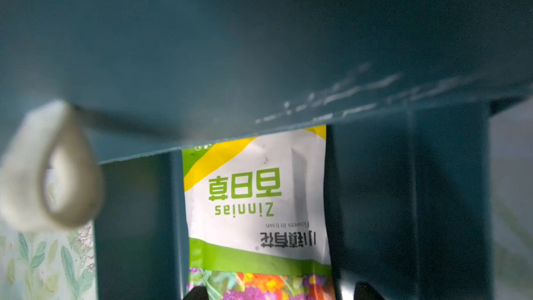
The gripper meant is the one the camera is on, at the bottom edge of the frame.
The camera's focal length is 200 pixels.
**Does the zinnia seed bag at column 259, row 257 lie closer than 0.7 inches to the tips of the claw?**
No

